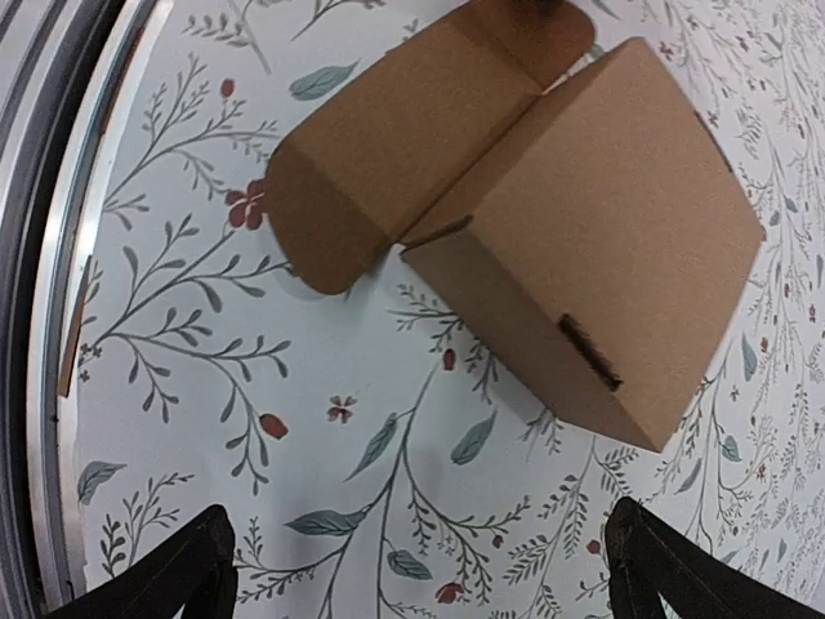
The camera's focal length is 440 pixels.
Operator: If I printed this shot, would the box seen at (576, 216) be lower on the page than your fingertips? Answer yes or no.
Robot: No.
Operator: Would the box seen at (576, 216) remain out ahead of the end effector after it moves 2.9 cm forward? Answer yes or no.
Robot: yes
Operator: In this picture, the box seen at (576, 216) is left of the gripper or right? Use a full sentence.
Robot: The box seen at (576, 216) is positioned to the gripper's right.
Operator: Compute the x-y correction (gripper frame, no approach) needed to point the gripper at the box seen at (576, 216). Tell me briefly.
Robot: Go 4.4 cm right and 6.2 cm up.
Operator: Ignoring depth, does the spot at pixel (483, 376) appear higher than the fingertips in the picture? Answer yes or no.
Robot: Yes.
